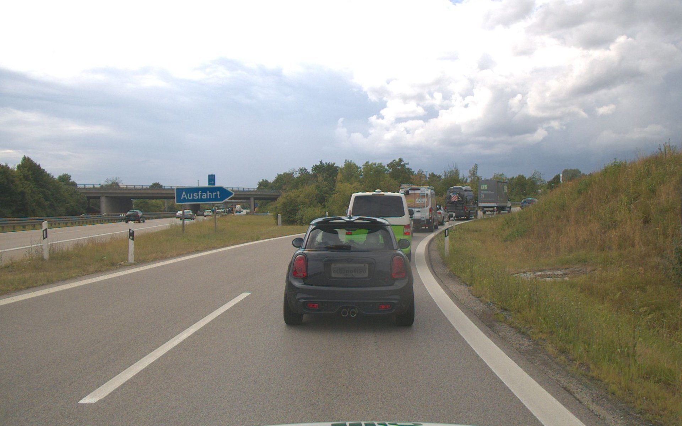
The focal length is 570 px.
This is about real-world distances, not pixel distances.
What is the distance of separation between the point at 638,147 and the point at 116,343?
65.4ft

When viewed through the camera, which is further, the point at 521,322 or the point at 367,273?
the point at 521,322

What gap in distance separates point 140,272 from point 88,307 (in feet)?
15.3

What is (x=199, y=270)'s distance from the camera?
46.1 feet

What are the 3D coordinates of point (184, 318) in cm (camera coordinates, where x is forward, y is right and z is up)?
(807, -227, -147)

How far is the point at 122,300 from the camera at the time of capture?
961cm

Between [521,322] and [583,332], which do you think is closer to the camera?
[583,332]

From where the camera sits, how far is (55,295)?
9.96 metres

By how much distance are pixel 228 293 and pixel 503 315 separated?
4.84m

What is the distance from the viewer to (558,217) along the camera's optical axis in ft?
76.1

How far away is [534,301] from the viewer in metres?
9.13

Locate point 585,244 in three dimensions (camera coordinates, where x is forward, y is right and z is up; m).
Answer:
(16.33, 6.82, -0.95)

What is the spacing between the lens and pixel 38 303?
914 cm

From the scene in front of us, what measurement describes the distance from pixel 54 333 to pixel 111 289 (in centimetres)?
362

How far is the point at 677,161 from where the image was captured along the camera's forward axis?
16.8 m

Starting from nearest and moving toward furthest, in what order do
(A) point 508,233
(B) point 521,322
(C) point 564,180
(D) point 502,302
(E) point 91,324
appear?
(E) point 91,324, (B) point 521,322, (D) point 502,302, (A) point 508,233, (C) point 564,180

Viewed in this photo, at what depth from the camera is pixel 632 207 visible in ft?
54.6

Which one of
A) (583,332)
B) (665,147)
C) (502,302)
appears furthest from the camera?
(665,147)

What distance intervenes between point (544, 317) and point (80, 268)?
35.4ft

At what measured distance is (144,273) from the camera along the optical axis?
523 inches

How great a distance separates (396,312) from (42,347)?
4.06 metres

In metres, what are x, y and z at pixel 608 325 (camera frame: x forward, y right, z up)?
(7.64, 3.49, -1.47)

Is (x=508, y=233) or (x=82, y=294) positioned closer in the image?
(x=82, y=294)
